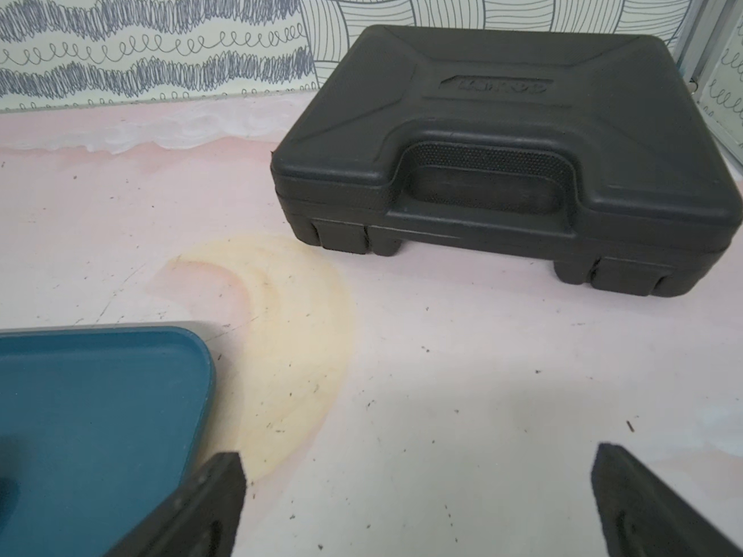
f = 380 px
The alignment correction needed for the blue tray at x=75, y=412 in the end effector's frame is 6.4 inches left and 2.2 inches down.
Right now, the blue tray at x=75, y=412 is 7.2 inches from the gripper tips.
